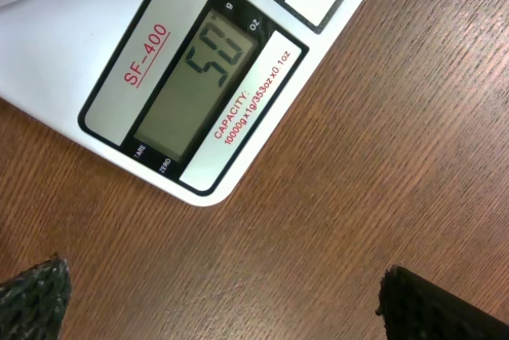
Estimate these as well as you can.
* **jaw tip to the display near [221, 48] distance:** 77 millimetres
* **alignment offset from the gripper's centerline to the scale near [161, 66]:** 23 millimetres to the left; 52 millimetres up
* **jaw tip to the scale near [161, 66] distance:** 74 millimetres
